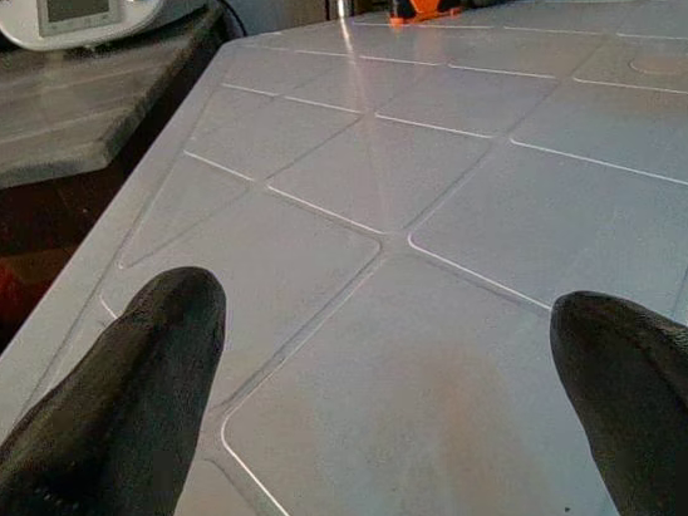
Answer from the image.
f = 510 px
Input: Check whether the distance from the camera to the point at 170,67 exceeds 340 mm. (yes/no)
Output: Yes.
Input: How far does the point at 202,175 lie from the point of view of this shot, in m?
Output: About 0.314 m.
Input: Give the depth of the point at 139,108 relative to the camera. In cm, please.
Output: About 46.5 cm.
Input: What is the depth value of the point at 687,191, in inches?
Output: About 8.3 in.
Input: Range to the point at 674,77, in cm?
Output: About 30.8 cm.
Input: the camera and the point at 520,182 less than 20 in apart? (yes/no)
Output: Yes.
